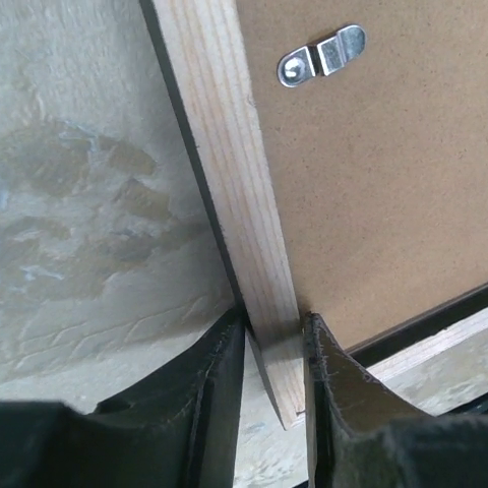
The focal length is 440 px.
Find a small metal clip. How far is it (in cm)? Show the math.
Pixel: (314, 60)
Edge pixels: (279, 77), (365, 38)
Size in pixels = sqrt((365 - 279)**2 + (77 - 38)**2) = 94 px
Real size ~ 2.4 cm
Distance from the camera = focal length * real size / size in pixels = 440 * 2.4 / 94 = 11.2 cm
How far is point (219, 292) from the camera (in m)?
0.143
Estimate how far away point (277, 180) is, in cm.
12.2
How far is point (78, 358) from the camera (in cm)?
13.4
